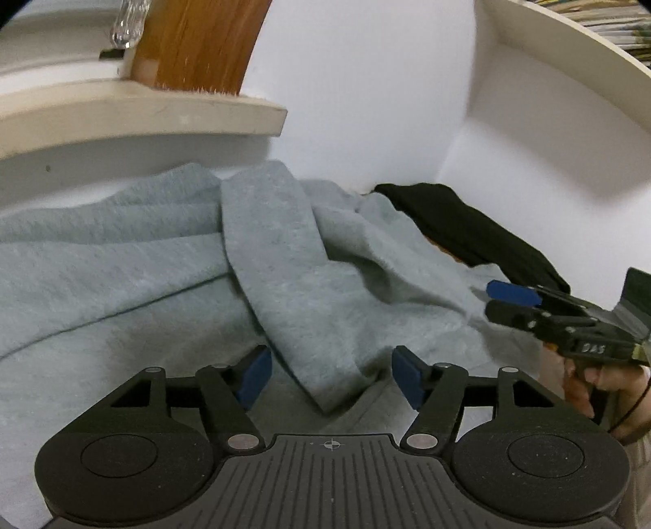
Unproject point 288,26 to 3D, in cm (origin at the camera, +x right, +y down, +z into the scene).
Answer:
(-4.3, -23.4, 21.4)

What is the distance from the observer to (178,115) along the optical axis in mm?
162

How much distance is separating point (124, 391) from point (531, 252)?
0.633m

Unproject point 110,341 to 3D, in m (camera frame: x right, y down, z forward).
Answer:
(-0.116, 0.036, 0.122)

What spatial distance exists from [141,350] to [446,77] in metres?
0.595

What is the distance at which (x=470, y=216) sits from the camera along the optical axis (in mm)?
532

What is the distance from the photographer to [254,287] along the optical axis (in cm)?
18.7

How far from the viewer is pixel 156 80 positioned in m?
0.156

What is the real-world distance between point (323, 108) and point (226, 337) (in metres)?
0.279

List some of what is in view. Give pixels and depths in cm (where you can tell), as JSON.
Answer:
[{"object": "pale grey-blue sweatshirt", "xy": [277, 261]}, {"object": "pale window sill", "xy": [143, 118]}, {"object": "white wall", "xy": [358, 90], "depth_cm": 33.3}]

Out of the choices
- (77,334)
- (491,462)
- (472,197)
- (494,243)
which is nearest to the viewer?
(491,462)

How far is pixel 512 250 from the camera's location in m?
0.468

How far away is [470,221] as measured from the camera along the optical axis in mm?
510

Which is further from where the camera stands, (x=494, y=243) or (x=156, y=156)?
(x=494, y=243)

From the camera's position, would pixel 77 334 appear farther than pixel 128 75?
No

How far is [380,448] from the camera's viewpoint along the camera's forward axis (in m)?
0.055

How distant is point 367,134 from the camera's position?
399 millimetres

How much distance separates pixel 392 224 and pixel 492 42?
0.547 m
